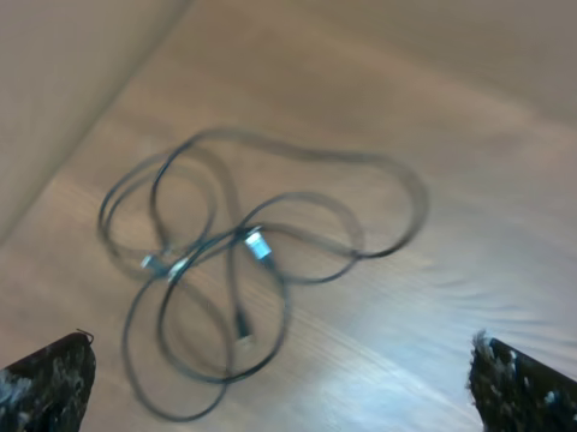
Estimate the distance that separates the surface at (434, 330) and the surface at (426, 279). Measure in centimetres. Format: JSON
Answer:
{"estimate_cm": 5.7}
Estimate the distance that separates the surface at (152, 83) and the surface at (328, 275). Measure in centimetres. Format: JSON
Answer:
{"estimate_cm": 36.3}
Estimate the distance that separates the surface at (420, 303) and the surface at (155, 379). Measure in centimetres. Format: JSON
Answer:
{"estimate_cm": 30.5}
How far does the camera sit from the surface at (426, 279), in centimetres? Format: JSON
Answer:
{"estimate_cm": 44.5}
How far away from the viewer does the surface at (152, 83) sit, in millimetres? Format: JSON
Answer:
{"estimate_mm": 547}
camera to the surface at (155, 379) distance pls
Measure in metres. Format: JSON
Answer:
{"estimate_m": 0.425}
